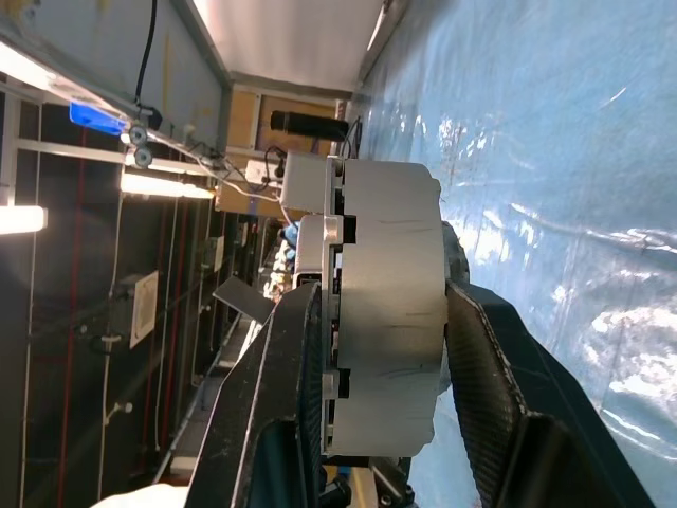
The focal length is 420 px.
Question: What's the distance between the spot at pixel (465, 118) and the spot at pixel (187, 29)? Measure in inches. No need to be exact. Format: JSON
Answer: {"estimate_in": 27}

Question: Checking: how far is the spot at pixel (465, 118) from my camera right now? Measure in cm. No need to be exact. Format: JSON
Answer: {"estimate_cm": 37}

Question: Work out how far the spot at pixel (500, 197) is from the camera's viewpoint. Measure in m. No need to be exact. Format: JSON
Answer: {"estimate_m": 0.29}

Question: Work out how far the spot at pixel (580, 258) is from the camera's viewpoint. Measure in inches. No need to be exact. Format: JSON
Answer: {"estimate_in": 8}

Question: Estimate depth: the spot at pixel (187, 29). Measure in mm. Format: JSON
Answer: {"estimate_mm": 814}

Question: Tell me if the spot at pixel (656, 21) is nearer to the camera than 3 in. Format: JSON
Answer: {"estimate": false}

